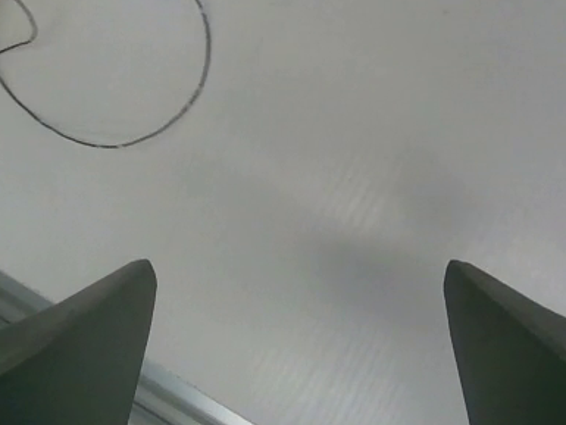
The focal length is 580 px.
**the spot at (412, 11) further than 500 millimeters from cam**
nope

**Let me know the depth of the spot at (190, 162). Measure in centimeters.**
34.6 centimeters

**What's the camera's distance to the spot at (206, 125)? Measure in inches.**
13.5 inches

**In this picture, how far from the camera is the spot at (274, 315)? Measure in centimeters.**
33.4 centimeters

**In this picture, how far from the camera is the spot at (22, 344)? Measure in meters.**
0.093 meters

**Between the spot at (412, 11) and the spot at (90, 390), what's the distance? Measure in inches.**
10.9 inches

